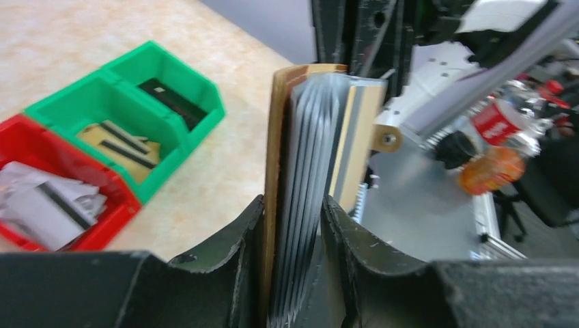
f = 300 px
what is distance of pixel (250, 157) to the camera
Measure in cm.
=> Looks like 59.7 cm.
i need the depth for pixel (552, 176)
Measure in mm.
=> Somewhere near 2272 mm.
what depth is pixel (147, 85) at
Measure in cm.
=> The camera is 54.5 cm from pixel (147, 85).
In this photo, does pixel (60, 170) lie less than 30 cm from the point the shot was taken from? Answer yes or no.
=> no
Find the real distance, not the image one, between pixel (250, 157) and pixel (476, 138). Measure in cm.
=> Around 66.3 cm, point to point.
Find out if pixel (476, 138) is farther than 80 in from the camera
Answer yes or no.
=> no
